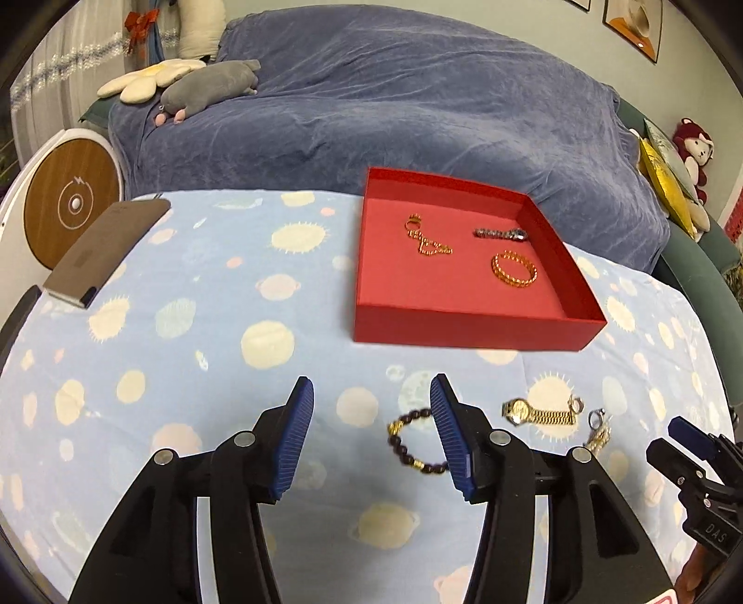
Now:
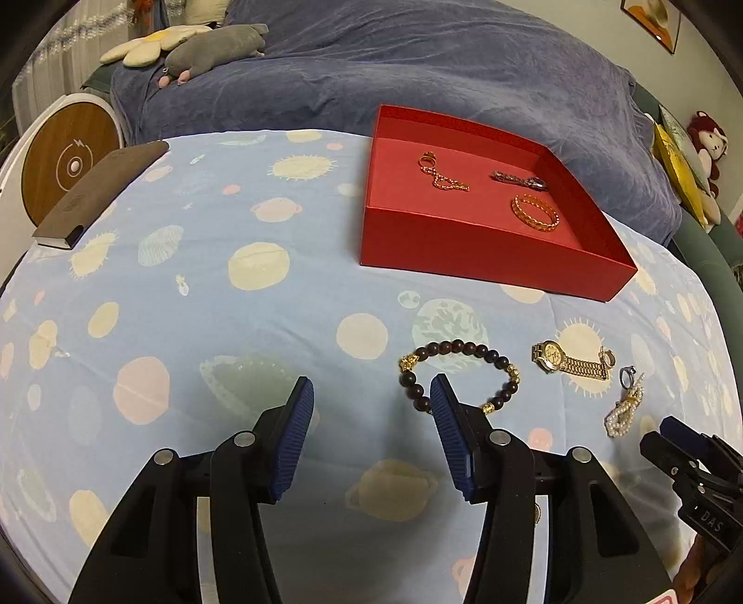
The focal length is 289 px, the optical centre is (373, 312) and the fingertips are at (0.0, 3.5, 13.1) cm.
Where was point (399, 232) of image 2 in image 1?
[385, 320]
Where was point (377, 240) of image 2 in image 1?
[368, 323]
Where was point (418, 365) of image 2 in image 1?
[403, 429]
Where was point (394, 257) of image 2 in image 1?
[382, 334]
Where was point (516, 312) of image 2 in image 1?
[490, 375]
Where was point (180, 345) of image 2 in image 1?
[207, 417]
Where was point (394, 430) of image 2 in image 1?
[384, 479]
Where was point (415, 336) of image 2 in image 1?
[401, 404]
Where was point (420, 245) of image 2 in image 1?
[403, 328]
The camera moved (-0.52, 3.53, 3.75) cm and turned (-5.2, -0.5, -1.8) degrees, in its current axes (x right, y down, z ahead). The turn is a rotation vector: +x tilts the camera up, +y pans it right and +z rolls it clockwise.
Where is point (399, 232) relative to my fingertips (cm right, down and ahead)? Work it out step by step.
Match in image 1: (385, 320)
Lens distortion: small
With the camera's turn undone = (385, 320) rotated by (5.2, 0.5, 1.8) degrees = (388, 294)
Shift in y = 294 − 232 = 62 px
Pixels from centre = 294 − 312 = -18 px
Depth = (focal length × move down − pixels from centre × move ahead) ÷ shift = (289 × 3.53 − (-18) × 3.75) ÷ 62 = (1020.17 − (-67.5)) ÷ 62 = 1087.67 ÷ 62 = 17.5 cm
Right of the camera ≈ 1.7 cm
Down from the camera ≈ -5.1 cm
Offset = (right, down, depth) − fingertips = (1.7, -5.1, 17.5) − (0.0, 3.5, 13.1) = (1.7, -8.6, 4.4) cm
Would the fingertips close on that exact spot? no
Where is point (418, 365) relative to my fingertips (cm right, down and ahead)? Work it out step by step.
Match in image 1: (403, 429)
Lens distortion: too large to triangulate
Depth by eye ≈ 16.2 cm
Right of the camera ≈ 2.6 cm
Down from the camera ≈ 3.1 cm
Offset = (right, down, depth) − fingertips = (2.6, 3.1, 16.2) − (0.0, 3.5, 13.1) = (2.6, -0.4, 3.1) cm
Would the fingertips close on that exact spot? no
